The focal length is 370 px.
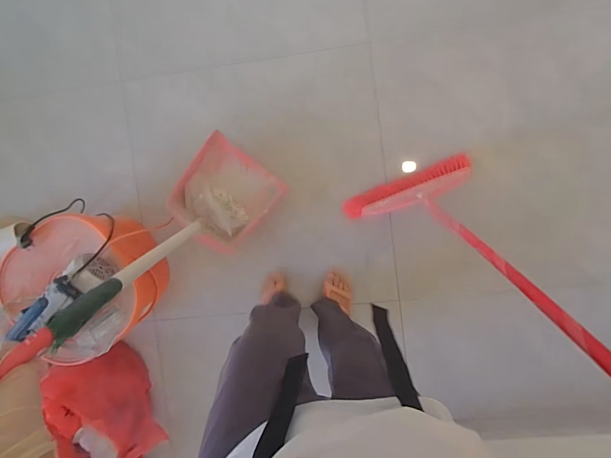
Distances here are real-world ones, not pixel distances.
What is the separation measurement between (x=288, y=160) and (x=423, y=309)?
2.105ft

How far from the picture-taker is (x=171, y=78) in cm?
103.9

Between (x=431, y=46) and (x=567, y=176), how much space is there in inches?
22.59

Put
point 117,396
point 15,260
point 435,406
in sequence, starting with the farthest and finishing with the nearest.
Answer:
point 117,396
point 15,260
point 435,406

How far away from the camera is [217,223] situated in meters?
1.018

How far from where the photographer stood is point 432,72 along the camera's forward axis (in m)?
1.148

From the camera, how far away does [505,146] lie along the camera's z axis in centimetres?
115.5

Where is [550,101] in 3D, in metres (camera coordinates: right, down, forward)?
(0.727, -0.386, 1.124)

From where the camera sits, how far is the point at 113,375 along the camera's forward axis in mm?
1100

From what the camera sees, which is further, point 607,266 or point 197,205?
point 607,266

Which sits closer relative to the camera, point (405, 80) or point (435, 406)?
point (435, 406)

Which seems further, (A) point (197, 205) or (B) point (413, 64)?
(B) point (413, 64)

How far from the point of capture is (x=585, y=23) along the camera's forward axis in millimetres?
1073

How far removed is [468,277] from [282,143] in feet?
2.339

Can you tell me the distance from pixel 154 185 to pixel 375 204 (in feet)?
2.257

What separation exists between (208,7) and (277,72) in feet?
0.891

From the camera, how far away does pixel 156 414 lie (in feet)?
3.877

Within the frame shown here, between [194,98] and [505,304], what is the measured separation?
109.8 centimetres

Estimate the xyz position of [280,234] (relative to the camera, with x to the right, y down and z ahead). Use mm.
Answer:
(-91, 17, 1267)

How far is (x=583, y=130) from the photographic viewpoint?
3.685 ft

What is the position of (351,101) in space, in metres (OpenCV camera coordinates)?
(0.144, -0.405, 1.145)

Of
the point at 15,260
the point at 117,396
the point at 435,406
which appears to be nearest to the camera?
the point at 435,406

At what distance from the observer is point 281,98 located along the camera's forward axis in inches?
45.75
